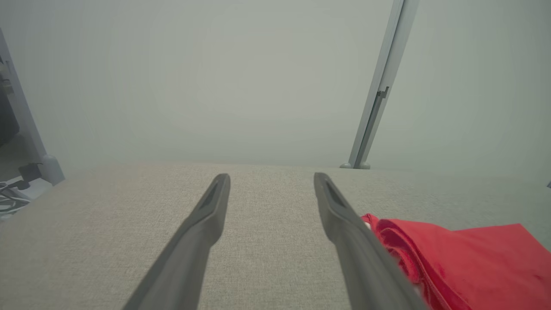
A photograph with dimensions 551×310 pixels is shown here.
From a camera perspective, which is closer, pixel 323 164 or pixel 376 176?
pixel 376 176

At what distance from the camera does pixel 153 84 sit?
1.886 ft

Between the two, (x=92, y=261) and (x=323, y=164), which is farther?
(x=323, y=164)

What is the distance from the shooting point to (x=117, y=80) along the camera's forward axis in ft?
1.83

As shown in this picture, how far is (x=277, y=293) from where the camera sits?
0.620 ft

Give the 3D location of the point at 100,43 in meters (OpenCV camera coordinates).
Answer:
(-0.450, -0.310, 0.518)

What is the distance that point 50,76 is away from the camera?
532 mm

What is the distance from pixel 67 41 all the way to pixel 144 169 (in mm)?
459

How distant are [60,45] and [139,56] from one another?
199mm

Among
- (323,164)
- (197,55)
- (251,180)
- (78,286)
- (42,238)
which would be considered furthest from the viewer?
(323,164)

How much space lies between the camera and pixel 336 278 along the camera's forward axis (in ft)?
0.67

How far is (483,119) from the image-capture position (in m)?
0.73

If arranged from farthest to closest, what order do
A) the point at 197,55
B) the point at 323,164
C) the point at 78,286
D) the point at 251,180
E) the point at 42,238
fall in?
1. the point at 323,164
2. the point at 197,55
3. the point at 251,180
4. the point at 42,238
5. the point at 78,286

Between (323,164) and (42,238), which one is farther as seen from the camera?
(323,164)

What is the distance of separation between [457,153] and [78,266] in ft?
3.55

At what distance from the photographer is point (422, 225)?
8.86 inches

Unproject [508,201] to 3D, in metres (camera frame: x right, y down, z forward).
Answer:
(0.435, 0.071, 0.371)

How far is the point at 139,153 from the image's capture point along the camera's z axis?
0.65 m

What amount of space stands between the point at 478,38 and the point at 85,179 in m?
1.06

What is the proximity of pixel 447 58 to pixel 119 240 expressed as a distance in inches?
36.26

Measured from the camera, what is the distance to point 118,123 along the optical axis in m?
0.61

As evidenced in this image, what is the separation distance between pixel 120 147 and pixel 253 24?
53.2 centimetres

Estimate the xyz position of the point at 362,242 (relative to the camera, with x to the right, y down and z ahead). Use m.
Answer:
(0.029, 0.026, 0.069)
